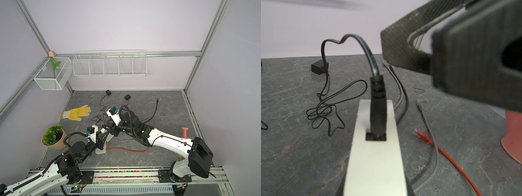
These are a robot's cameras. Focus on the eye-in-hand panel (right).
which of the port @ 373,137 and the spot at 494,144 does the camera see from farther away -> The spot at 494,144
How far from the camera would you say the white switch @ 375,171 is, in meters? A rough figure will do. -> 0.06 m
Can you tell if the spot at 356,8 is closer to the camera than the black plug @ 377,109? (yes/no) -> No
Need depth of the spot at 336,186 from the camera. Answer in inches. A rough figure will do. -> 10 in
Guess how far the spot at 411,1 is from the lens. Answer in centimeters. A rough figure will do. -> 75 cm
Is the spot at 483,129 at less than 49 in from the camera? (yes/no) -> Yes
